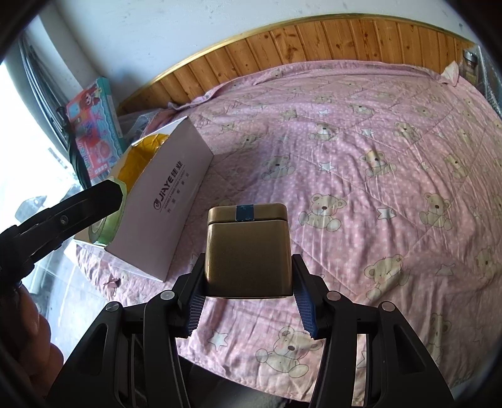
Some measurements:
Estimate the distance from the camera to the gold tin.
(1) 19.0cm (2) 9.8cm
(2)
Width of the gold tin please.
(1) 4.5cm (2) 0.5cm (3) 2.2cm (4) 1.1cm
(1)
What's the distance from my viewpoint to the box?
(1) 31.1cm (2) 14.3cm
(1)
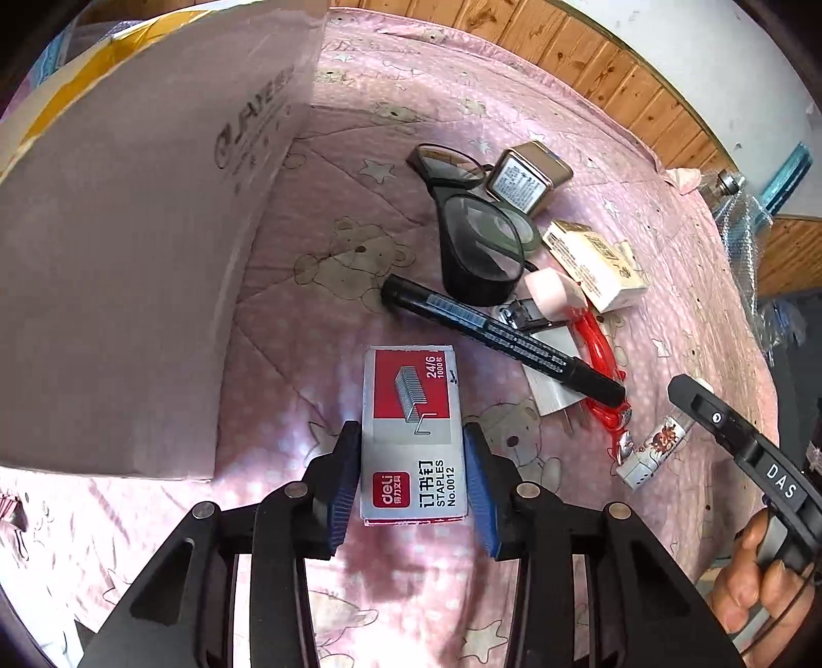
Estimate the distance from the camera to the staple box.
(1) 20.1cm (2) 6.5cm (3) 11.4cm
(3)
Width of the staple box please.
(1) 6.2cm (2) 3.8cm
(2)
